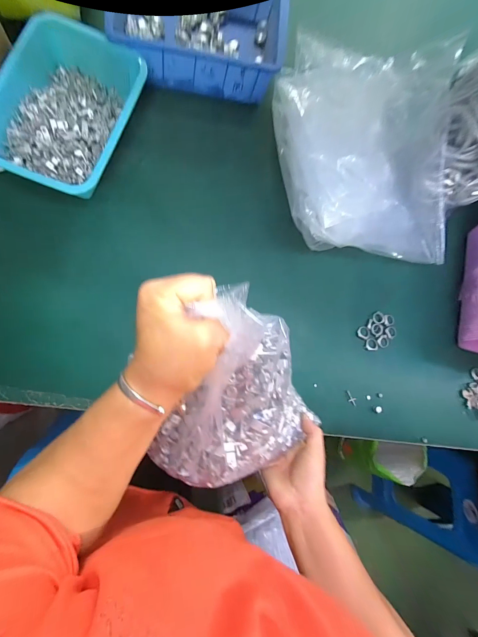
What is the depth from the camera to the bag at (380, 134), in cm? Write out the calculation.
Edge pixels: (434, 43), (433, 265)
Physical size across the view ≈ 39.2 cm
Size in pixels = √((434 - 433)² + (265 - 43)²) = 222 px
Focal length ≈ 280 px
Depth = focal length × physical size / size in pixels = 280 × 39.2 / 222 = 49.4 cm
